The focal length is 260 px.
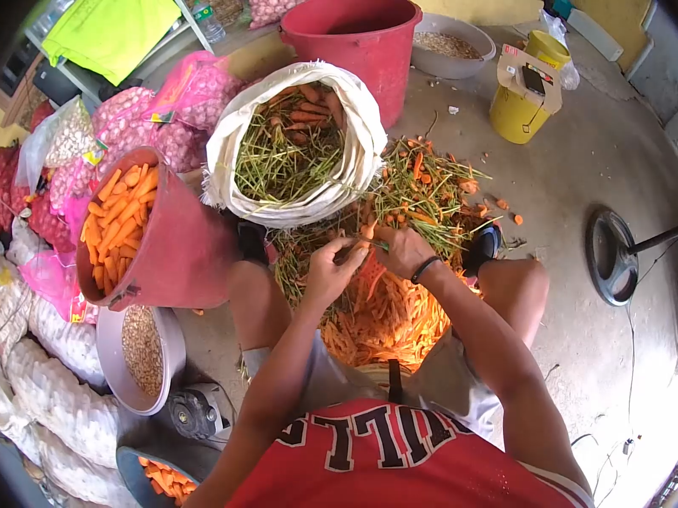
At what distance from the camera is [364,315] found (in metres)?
0.615

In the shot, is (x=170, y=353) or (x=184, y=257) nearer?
(x=184, y=257)

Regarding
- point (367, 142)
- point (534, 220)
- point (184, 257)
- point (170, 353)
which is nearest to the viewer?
point (367, 142)

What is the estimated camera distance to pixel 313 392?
0.409 meters

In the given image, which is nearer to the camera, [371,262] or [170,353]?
[371,262]

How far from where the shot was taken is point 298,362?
39.6 cm

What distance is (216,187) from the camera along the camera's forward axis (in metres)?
0.722

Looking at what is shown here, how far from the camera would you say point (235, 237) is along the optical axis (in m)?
0.935

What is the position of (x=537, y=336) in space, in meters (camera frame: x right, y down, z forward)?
(0.810, 0.334, 0.807)

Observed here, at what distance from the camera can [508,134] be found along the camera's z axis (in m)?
0.900

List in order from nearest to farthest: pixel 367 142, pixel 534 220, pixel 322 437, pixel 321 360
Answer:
pixel 322 437
pixel 321 360
pixel 367 142
pixel 534 220

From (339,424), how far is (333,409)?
0.039 m

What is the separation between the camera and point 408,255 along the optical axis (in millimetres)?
412

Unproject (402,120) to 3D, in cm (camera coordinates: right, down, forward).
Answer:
(28.7, -61.9, 107.4)

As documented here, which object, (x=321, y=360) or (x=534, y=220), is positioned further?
(x=534, y=220)

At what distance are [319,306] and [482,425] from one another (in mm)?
373

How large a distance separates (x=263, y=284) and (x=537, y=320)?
0.512m

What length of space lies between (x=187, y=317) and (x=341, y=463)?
3.216ft

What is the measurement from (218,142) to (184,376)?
916mm

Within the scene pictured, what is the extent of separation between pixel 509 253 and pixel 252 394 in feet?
3.251

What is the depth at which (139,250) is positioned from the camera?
0.456 m

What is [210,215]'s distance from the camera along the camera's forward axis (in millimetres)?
770

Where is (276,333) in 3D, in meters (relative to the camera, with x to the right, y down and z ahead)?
(-0.123, 0.153, 0.483)
